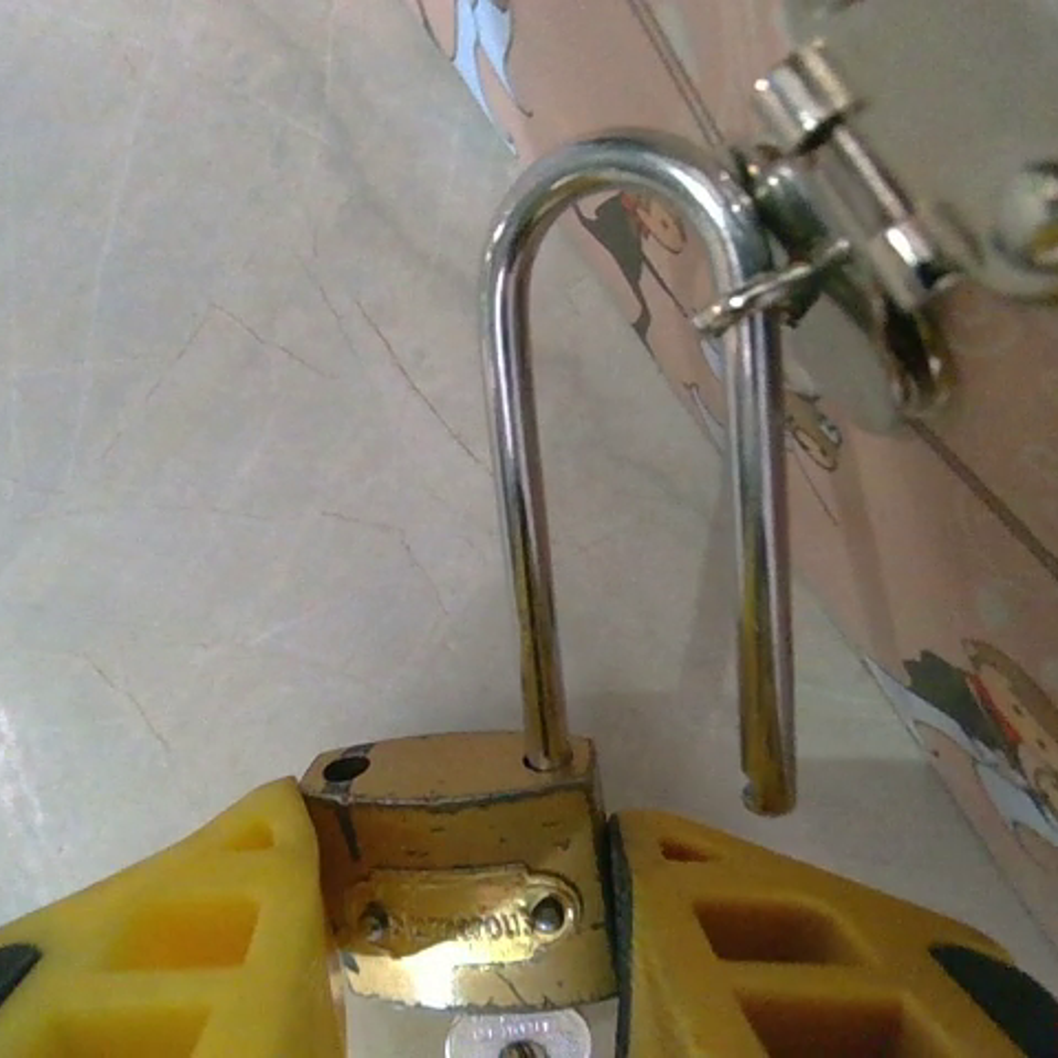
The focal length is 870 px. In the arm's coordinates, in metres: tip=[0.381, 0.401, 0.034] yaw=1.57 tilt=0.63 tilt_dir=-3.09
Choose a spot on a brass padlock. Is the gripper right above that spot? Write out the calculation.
Brass padlock: at (455, 827)
Spot straight below the gripper: (484, 858)
Gap right in the image ≈ -0.003 m
Gap up in the image ≈ 0.005 m
Image right, in the arm's axes = (cos(yaw), sin(yaw)) = (cos(1.57), sin(1.57)) = (0.001, 1.000)
Image up, in the arm's axes = (-sin(yaw), cos(yaw)) = (-1.000, 0.001)
Move = gap right × image right + gap up × image up = -0.003 × (0.001, 1.000) + 0.005 × (-1.000, 0.001) = (-0.005, -0.003) m
Target = tip + move = (0.381, 0.401) + (-0.005, -0.003) = (0.376, 0.398) m
Distance to move = √((-0.005)² + (-0.003)²) = 0.006 m
Lined up (within 0.02 m)? 0.006 < 0.02, so yes
